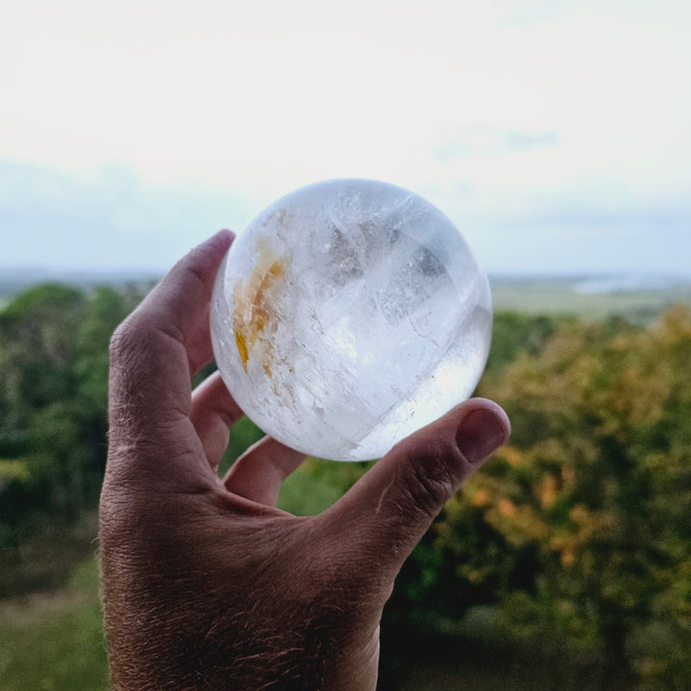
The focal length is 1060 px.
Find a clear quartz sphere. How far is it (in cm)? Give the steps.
Position in the image: (349, 318)
Opposite edges: (236, 398), (463, 237)
Apparent size = sqrt((463 - 236)^2 + (398 - 237)^2) = 278 px
Real size ≈ 8.4 cm
Depth = focal length * real size / apparent size = 1060 * 8.4 / 278 = 32.0 cm
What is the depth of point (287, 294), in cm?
31.6
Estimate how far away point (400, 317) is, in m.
0.311
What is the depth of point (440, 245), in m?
0.324
